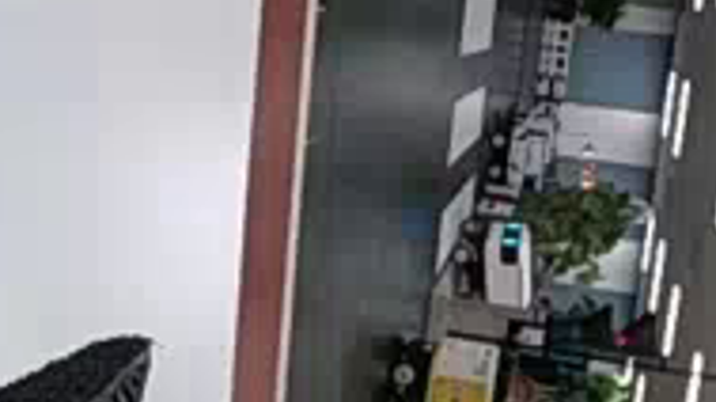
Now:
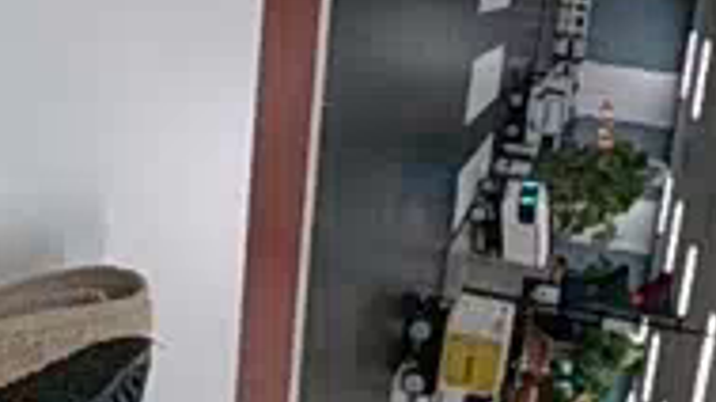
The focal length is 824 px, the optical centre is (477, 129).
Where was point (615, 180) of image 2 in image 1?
[598, 219]
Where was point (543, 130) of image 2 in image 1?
[525, 171]
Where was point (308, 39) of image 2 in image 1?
[293, 85]
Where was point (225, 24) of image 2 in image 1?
[229, 85]
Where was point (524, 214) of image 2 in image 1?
[507, 255]
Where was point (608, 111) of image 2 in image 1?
[589, 152]
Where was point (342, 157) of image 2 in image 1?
[326, 201]
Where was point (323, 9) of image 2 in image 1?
[308, 55]
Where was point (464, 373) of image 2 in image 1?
out of view
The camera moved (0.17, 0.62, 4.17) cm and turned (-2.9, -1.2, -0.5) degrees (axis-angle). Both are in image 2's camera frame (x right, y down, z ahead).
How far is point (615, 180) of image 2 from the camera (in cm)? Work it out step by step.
In image 1: (598, 219)
Lens distortion: small
Corrected for the turn = (598, 219) rotated by (2.9, 1.2, 0.5) degrees = (615, 178)
Parallax in y = 178 − 180 = -2 px, too small to triangulate
Depth by eye ≈ 943.4 cm
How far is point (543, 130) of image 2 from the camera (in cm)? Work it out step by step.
In image 1: (525, 171)
Lens distortion: small
Corrected for the turn = (525, 171) rotated by (2.9, 1.2, 0.5) degrees = (542, 130)
Parallax in x = 542 − 543 = -1 px, too small to triangulate
Depth by eye ≈ 965.6 cm
